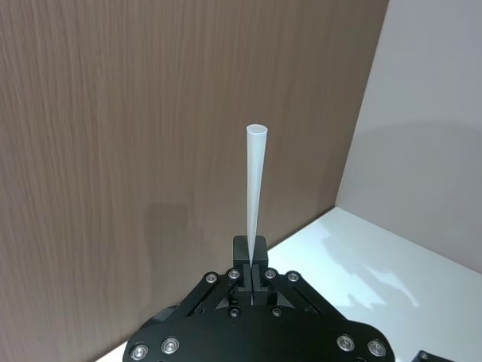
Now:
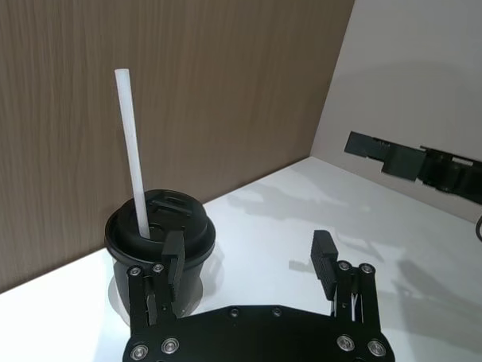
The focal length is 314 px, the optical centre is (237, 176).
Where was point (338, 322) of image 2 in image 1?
on the gripper
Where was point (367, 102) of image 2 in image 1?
[392, 156]
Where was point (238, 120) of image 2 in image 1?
hidden
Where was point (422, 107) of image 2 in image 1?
[450, 165]
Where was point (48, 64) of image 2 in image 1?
[78, 210]
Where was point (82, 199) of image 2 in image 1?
[111, 301]
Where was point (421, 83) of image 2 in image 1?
[447, 140]
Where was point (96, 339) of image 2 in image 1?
out of view
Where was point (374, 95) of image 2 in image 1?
[399, 150]
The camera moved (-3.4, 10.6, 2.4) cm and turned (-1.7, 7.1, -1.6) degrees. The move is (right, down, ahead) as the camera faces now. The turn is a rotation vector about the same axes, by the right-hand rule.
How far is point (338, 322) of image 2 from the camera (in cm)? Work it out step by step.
In image 1: it moves with the camera, so can't triangulate
Estimated depth ~ 12.5 cm
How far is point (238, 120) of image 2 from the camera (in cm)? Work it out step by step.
In image 1: hidden, so can't triangulate
Estimated depth ~ 47.9 cm
